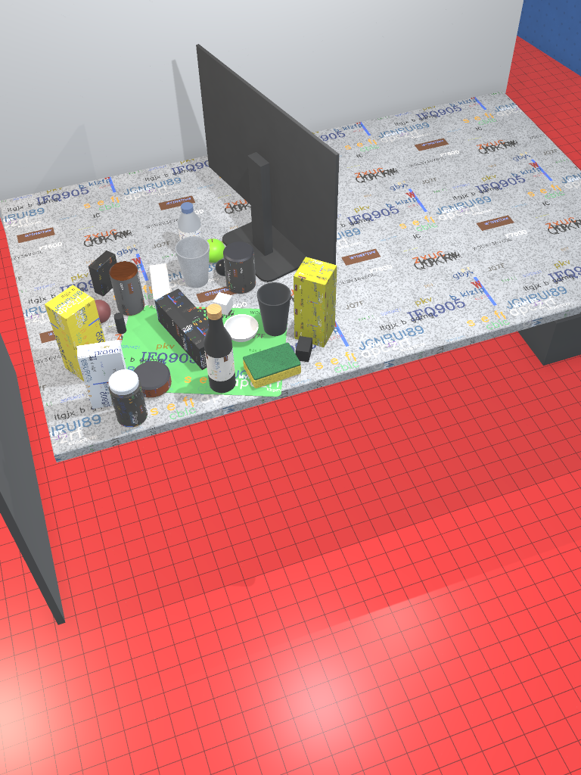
Along the camera's viewing axis, the can seen at (127, 287) is 198 cm out.
In this image, the depth of pixel (318, 700) is roughly 214 cm.
The camera sees the box seen at (100, 369) at a depth of 178 cm.
Between pixel (229, 530) and the sponge seen at (271, 365), the nearer to the camera turns out to be the sponge seen at (271, 365).
Measured point to point, the sponge seen at (271, 365) and the can seen at (127, 287) are 39 cm apart.
Along the camera's viewing axis, pixel (253, 204) is 209 cm out.
